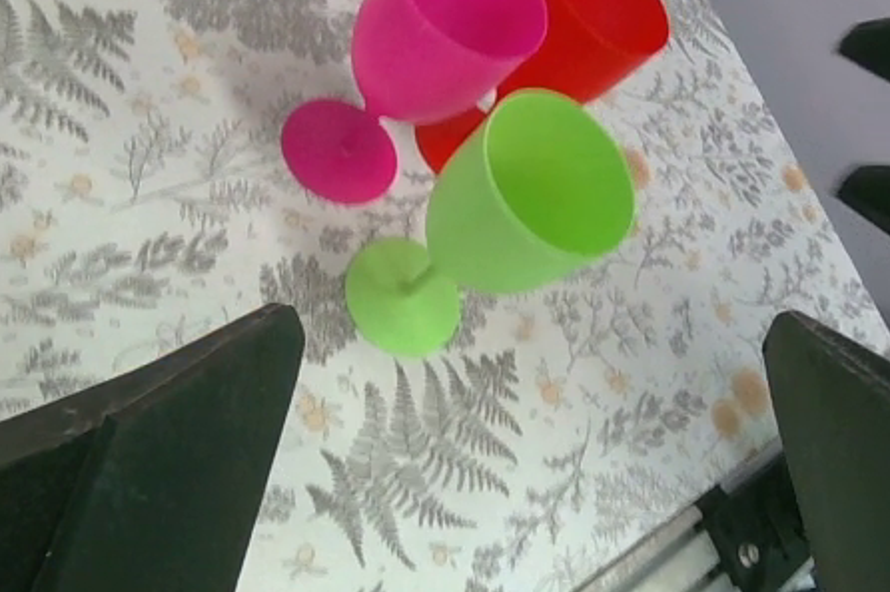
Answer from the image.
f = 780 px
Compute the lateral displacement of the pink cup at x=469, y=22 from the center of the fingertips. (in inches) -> left by 1.4
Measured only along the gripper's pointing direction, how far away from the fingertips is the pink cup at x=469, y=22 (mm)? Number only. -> 273
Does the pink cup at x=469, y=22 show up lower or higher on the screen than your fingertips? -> higher
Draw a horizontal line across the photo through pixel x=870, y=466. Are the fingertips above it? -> yes
